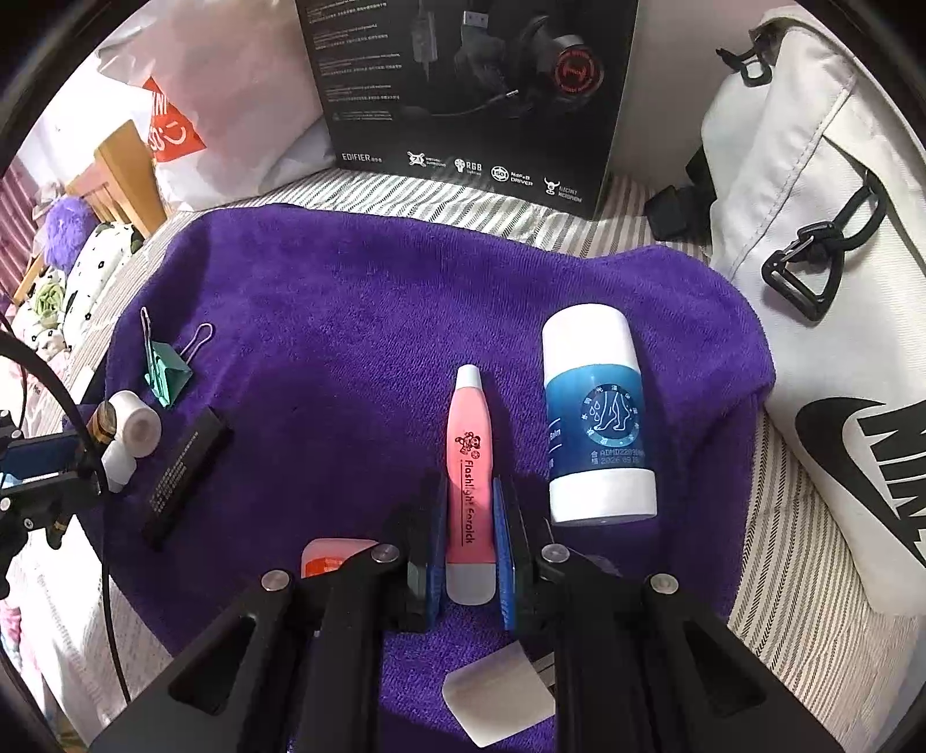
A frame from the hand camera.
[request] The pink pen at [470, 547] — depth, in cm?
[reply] 11.0 cm
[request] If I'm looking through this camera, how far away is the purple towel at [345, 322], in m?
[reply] 0.164 m
